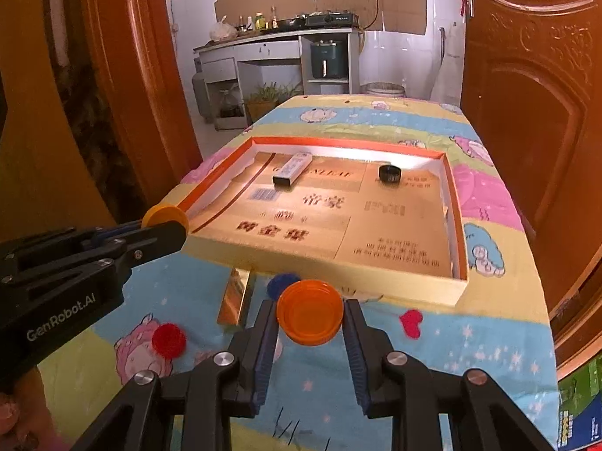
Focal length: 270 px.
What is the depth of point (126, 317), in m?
0.213
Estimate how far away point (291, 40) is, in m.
1.427
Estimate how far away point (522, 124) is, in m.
0.542
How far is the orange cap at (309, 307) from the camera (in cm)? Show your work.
Actual size ≈ 3.1 cm
Edge pixels: (309, 279), (309, 346)
Size in pixels = 346 - 279 = 67 px
Distance = focal length × actual size / size in pixels = 270 × 3.1 / 67 = 12.5 cm
